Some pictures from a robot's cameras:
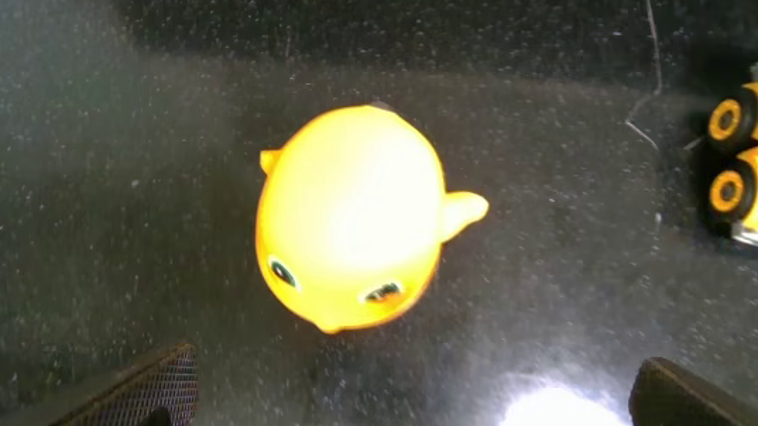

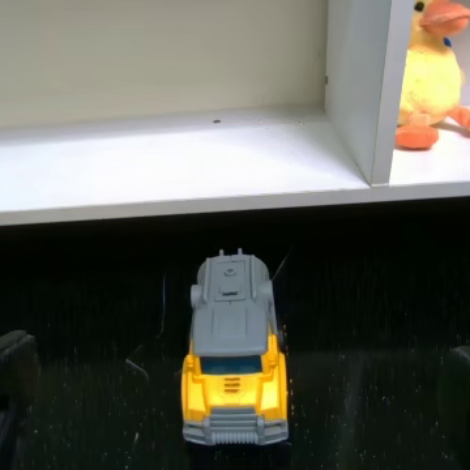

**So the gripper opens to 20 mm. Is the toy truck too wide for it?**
yes

